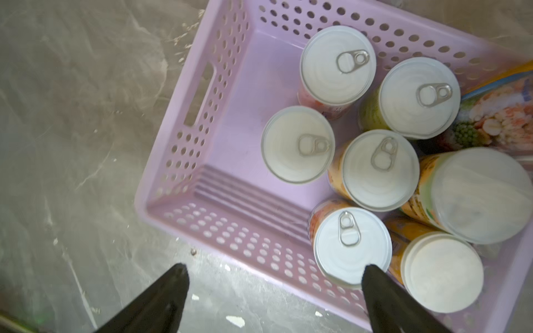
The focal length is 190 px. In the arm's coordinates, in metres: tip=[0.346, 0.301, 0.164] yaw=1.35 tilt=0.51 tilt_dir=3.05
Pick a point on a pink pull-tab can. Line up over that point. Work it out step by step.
Pink pull-tab can: at (337, 61)
Spot straight below the gripper: (281, 212)
Offset right in the picture ≈ 0.057 m
Offset up in the picture ≈ 0.155 m
Picture right, in the arm's axes = (cos(yaw), sin(yaw)) = (cos(1.35), sin(1.35)) = (0.219, 0.976)
Picture up, in the arm's axes = (-sin(yaw), cos(yaw)) = (-0.976, 0.219)
Move = offset right * picture right + offset up * picture up = 0.057 * (0.219, 0.976) + 0.155 * (-0.976, 0.219) = (-0.139, 0.090) m
New position = tip + move = (0.346, 0.301) + (-0.139, 0.090) = (0.207, 0.391) m
Length of the move = sqrt((-0.139)^2 + 0.090^2) = 0.166 m
Lined up before the move (within 0.02 m)? 0.166 >= 0.02, so no
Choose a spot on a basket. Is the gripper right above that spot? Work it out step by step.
Basket: at (211, 196)
Spot straight below the gripper: (281, 212)
Offset right in the picture ≈ -0.097 m
Offset up in the picture ≈ 0.019 m
Picture right, in the arm's axes = (cos(yaw), sin(yaw)) = (cos(1.35), sin(1.35)) = (0.219, 0.976)
Picture up, in the arm's axes = (-sin(yaw), cos(yaw)) = (-0.976, 0.219)
Move = offset right * picture right + offset up * picture up = -0.097 * (0.219, 0.976) + 0.019 * (-0.976, 0.219) = (-0.040, -0.091) m
New position = tip + move = (0.346, 0.301) + (-0.040, -0.091) = (0.306, 0.210) m
Length of the move = sqrt((-0.040)^2 + (-0.091)^2) = 0.099 m
Lined up (within 0.02 m)? 0.099 >= 0.02, so no
